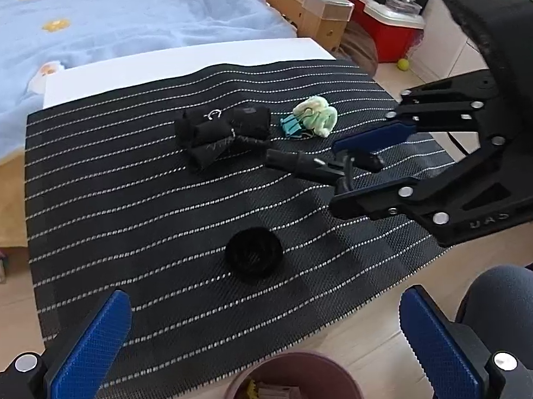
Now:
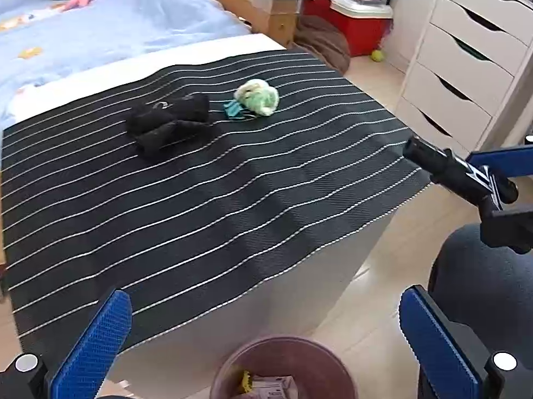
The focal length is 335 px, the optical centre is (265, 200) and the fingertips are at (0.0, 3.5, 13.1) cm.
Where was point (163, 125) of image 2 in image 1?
[222, 139]
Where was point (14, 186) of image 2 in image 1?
[43, 183]
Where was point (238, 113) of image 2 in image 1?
[296, 131]
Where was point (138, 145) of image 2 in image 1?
[189, 155]
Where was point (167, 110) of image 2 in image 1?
[225, 122]
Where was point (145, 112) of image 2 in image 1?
[203, 122]
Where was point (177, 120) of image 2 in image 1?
[236, 136]
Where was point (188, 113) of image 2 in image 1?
[249, 128]
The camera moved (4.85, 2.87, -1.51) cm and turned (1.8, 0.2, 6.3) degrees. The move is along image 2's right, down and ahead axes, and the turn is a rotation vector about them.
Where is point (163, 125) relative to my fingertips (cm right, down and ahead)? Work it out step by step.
In image 1: (222, 139)
Lens distortion: too large to triangulate
Depth by eye ≈ 27.3 cm
Right of the camera ≈ -8.7 cm
Down from the camera ≈ -6.5 cm
Offset = (right, down, depth) − fingertips = (-8.7, -6.5, 27.3) − (0.0, 3.5, 13.1) = (-8.7, -10.0, 14.2) cm
Between the fingers? no
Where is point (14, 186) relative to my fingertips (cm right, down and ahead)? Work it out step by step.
In image 1: (43, 183)
Lens distortion: too large to triangulate
Depth by eye ≈ 24.8 cm
Right of the camera ≈ -23.5 cm
Down from the camera ≈ -1.4 cm
Offset = (right, down, depth) − fingertips = (-23.5, -1.4, 24.8) − (0.0, 3.5, 13.1) = (-23.5, -4.9, 11.7) cm
Between the fingers? no
